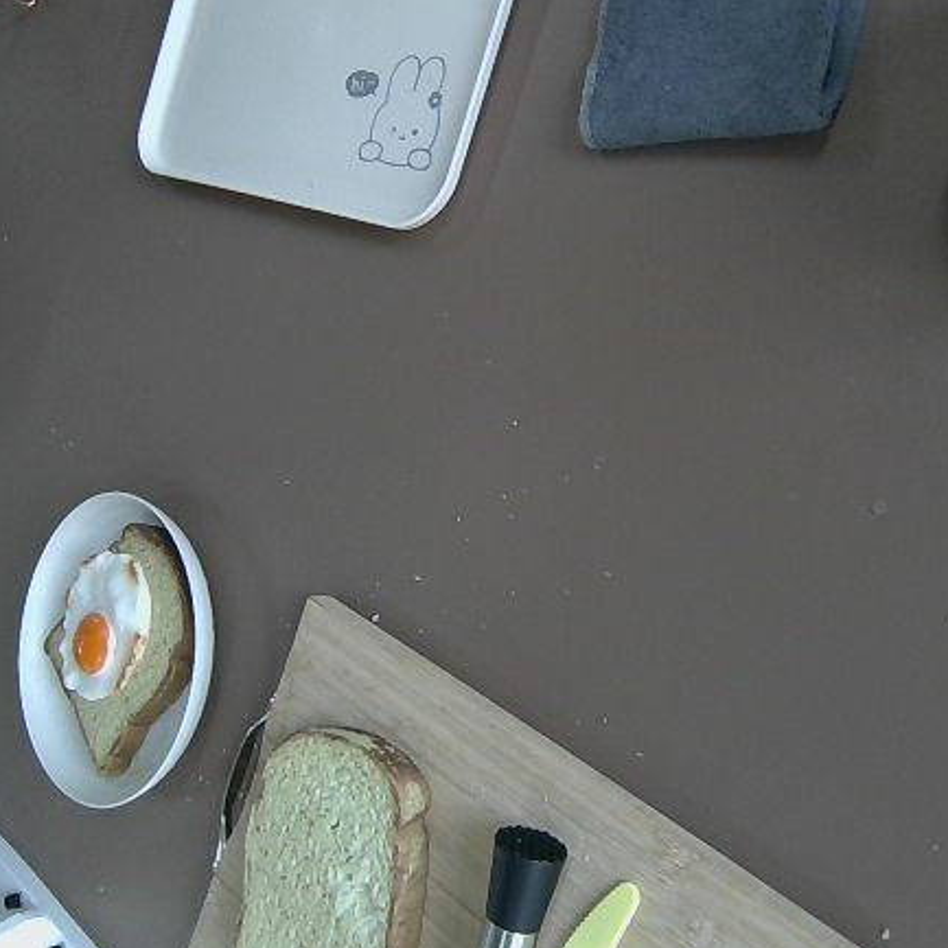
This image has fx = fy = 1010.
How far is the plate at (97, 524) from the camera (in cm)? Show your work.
Actual size: about 19.8 cm
Edges: (104, 807), (127, 493)
Apparent size = sqrt((127 - 104)^2 + (807 - 493)^2) = 315 px
Distance = focal length * actual size / apparent size = 1010 * 19.8 / 315 = 63.5 cm
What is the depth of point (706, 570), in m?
0.43
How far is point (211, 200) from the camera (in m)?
0.68
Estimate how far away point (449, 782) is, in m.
0.48
